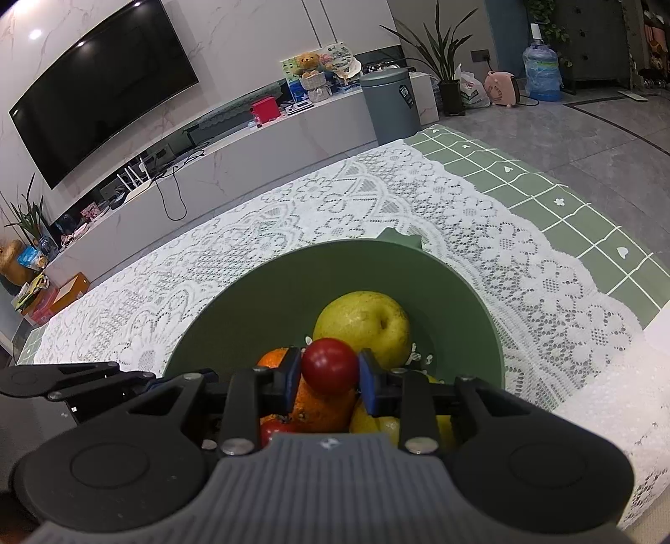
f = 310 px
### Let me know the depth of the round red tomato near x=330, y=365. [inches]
5 in

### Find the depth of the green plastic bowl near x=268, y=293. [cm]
23 cm

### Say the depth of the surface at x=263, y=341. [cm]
23 cm

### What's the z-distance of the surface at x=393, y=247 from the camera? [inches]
8 in

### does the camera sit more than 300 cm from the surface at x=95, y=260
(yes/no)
no

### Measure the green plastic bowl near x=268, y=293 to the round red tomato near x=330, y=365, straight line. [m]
0.11 m

